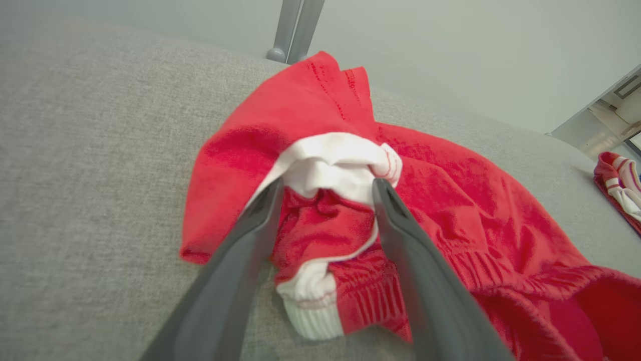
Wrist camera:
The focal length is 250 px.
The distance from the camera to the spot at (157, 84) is 15.9 cm.
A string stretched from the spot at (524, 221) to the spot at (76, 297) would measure 22.3 cm.
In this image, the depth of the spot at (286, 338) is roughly 9.8 cm.
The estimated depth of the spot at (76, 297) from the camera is 8.2 cm.
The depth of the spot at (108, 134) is 12.3 cm.
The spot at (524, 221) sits 14.6 cm from the camera.
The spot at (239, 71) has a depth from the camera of 20.3 cm.
